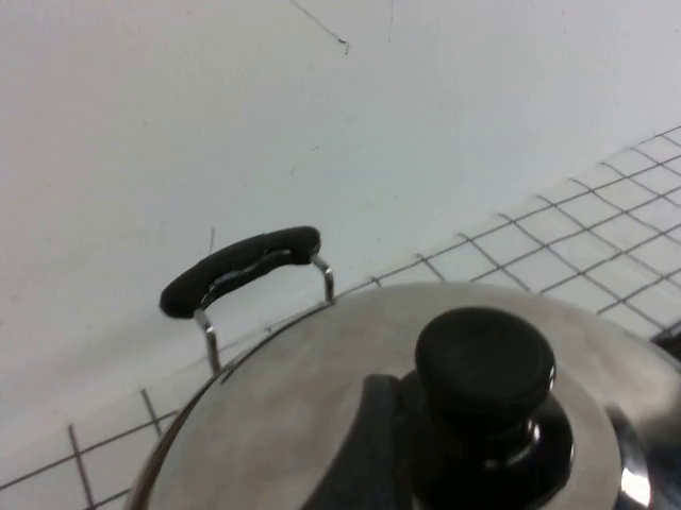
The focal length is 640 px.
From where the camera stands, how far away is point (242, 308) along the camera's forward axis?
0.496m

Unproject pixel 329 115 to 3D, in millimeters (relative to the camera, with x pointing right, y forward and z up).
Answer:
(-5, 450, 104)

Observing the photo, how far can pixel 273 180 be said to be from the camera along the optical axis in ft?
1.478

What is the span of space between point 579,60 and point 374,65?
0.713 ft

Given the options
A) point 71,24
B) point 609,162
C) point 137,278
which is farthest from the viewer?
point 609,162

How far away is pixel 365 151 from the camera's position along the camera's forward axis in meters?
0.486

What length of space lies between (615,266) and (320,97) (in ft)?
0.988

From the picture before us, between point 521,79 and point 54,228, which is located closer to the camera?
point 54,228

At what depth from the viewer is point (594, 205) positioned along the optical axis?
2.092 feet

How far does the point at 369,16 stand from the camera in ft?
1.407

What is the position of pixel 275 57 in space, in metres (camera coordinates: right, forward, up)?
(-0.039, 0.405, 0.129)

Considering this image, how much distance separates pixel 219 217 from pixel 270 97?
8.8 cm

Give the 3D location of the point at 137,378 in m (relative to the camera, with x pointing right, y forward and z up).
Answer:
(-0.140, 0.456, -0.082)

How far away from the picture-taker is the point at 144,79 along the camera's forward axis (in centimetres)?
36.4

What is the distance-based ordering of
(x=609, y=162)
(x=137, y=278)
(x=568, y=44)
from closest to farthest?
1. (x=137, y=278)
2. (x=568, y=44)
3. (x=609, y=162)

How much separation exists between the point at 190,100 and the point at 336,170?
131 millimetres

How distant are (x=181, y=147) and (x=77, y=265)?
9.6 centimetres

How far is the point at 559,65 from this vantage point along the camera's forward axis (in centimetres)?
55.0

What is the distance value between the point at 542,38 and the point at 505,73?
0.133 feet

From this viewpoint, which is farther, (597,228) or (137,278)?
(597,228)

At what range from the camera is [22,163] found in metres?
0.347

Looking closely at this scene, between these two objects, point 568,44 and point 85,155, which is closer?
point 85,155

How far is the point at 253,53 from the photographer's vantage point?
1.296ft
